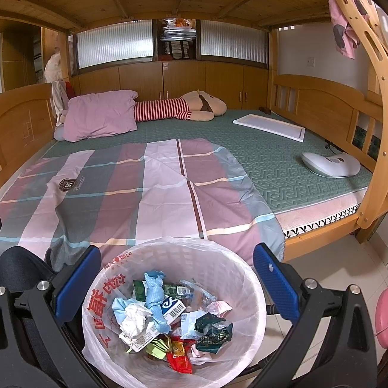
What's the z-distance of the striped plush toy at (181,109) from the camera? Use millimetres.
1217
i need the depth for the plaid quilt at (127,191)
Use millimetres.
536
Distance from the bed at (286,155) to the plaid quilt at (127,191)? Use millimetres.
702
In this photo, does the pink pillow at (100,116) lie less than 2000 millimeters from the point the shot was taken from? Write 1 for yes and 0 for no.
1
